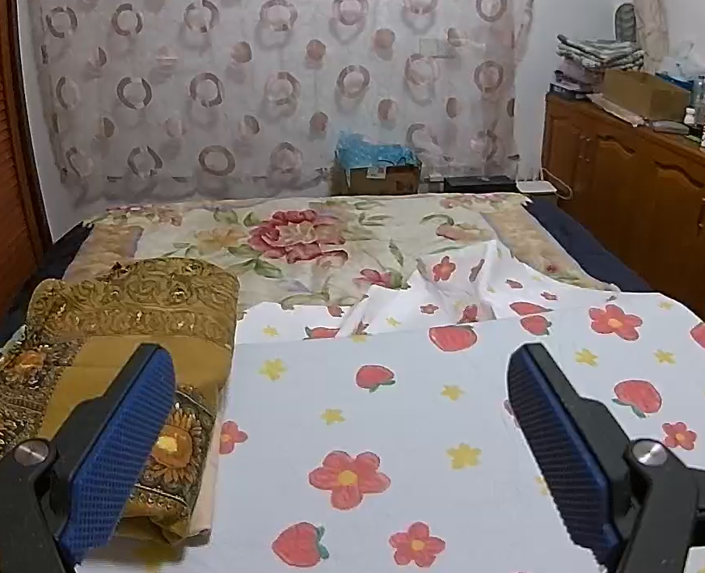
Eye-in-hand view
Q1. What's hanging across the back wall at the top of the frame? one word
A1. Curtain

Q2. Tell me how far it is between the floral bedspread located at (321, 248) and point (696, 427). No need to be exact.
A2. Around 101 cm

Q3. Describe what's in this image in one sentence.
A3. A gripper's two blue-padded fingers are over a bed with floral and strawberry-print fabrics and a folded gold-brown patterned cloth, with a curtain behind and a wooden cabinet on the right.

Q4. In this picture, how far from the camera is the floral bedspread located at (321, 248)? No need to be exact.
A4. Around 126 cm

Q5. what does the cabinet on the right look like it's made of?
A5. Wood

